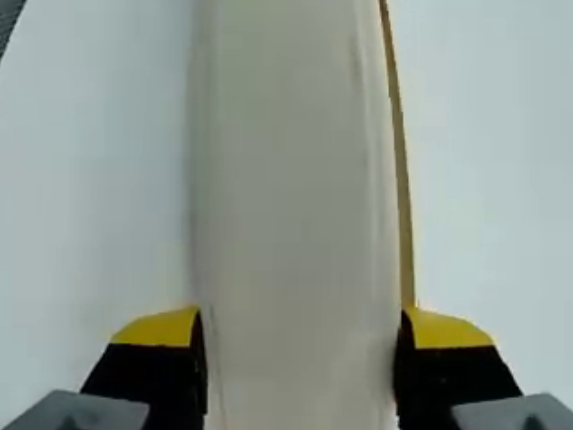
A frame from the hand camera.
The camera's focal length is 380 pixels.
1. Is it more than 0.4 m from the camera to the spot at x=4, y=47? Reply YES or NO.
NO
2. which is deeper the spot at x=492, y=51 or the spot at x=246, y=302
the spot at x=492, y=51
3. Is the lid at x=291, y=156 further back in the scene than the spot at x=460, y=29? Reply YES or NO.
NO
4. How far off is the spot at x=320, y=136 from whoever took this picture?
0.095 m
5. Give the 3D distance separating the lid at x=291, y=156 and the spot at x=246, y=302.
0.041 m
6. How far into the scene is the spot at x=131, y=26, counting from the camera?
0.162 m
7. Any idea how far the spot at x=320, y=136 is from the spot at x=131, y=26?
0.132 m
